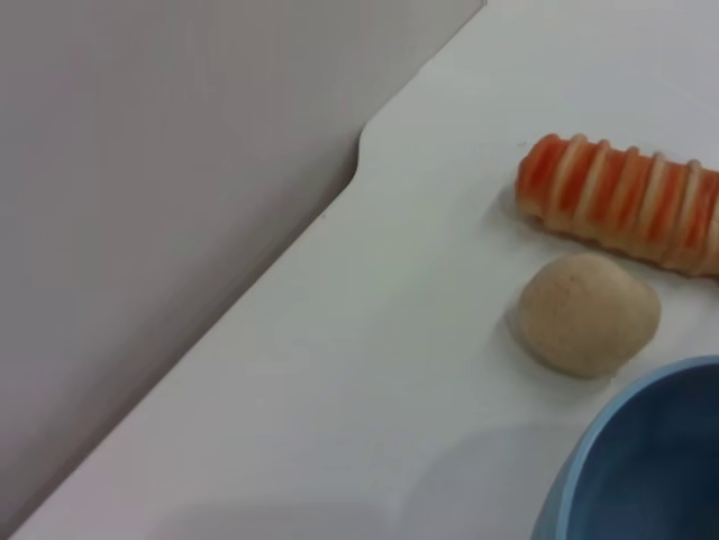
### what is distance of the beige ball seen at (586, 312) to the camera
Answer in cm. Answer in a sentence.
The camera is 31.2 centimetres from the beige ball seen at (586, 312).

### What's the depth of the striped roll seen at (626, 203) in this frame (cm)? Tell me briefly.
Estimated at 36.2 centimetres.

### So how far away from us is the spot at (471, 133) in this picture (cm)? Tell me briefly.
Approximately 46.0 centimetres.

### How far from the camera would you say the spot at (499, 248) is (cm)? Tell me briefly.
39.5 centimetres or so.

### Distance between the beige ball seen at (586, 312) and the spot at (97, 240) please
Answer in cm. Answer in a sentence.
I'd say 22.5 centimetres.

